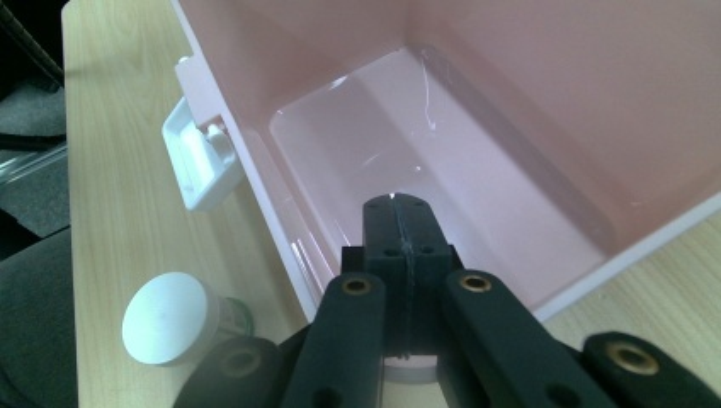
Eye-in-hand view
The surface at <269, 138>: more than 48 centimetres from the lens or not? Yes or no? no
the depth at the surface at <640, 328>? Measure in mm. 181 millimetres
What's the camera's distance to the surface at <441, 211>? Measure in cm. 22.4 centimetres
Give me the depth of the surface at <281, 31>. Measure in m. 0.234 metres
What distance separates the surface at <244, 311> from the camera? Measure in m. 0.208 metres
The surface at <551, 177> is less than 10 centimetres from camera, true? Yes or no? no
